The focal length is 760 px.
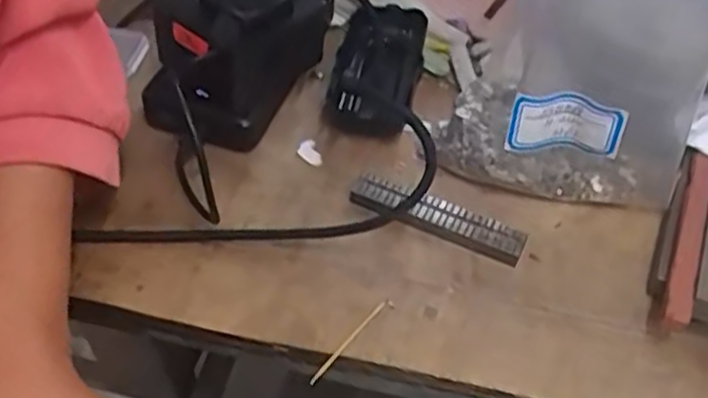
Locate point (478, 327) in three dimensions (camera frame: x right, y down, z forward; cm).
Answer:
(6.2, 6.4, 37.9)

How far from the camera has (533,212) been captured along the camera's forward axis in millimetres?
437

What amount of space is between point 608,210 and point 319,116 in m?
0.183

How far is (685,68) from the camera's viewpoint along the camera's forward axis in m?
0.392

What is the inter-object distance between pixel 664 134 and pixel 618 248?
7.4cm

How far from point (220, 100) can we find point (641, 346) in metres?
0.262

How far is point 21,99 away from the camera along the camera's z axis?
313 mm

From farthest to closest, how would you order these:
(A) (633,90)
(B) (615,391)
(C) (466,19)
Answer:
(C) (466,19) > (A) (633,90) > (B) (615,391)

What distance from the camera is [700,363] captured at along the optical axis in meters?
0.375

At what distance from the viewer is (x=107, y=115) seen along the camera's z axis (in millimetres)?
354

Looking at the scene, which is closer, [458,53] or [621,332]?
[621,332]

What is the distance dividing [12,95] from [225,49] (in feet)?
0.403

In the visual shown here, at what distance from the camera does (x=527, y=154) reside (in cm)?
42.3

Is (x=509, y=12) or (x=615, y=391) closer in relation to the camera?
(x=615, y=391)

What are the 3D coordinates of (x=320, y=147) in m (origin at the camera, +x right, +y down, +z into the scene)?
(-0.020, -0.031, 0.452)

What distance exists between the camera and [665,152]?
0.444 meters

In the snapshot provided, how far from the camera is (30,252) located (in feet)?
0.945

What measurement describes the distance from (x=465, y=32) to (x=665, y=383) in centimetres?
26.0

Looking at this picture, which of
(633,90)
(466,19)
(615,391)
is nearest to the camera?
(615,391)

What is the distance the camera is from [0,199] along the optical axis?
0.292 meters

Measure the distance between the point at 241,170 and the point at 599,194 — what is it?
0.677 feet

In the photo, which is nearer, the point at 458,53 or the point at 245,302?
the point at 245,302

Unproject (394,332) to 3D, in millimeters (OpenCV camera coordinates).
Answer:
(20, 66, 374)
